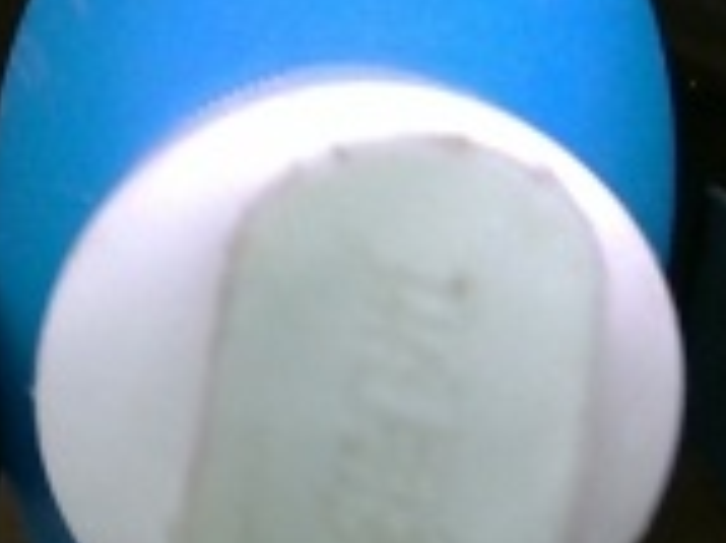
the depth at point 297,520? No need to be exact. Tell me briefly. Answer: 67 millimeters or so.
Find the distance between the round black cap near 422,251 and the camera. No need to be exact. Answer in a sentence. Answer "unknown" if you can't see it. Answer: unknown
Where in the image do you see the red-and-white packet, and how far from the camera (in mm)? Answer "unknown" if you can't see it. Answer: unknown
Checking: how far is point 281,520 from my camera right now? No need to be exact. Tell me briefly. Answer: Roughly 67 millimeters.
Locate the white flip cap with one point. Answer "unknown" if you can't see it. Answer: 373,378
